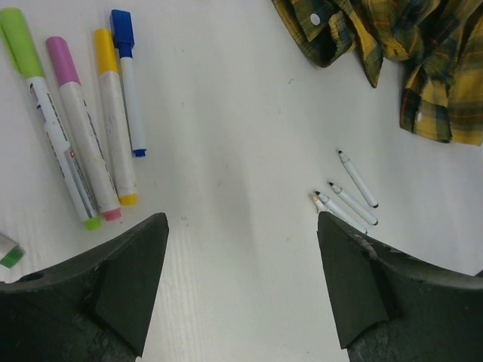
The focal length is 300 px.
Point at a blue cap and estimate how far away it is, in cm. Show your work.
Pixel: (121, 24)
Opposite edges: (113, 35), (133, 32)
Span in pixels = sqrt((133 - 113)**2 + (35 - 32)**2) = 20 px
Actual span ~ 1.4 cm
Distance = focal length * actual span / span in pixels = 300 * 1.4 / 20 = 21.0 cm
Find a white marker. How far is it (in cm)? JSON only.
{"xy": [346, 161], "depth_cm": 32.8}
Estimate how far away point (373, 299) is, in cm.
8.4
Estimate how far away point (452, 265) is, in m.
0.444
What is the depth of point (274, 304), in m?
0.263
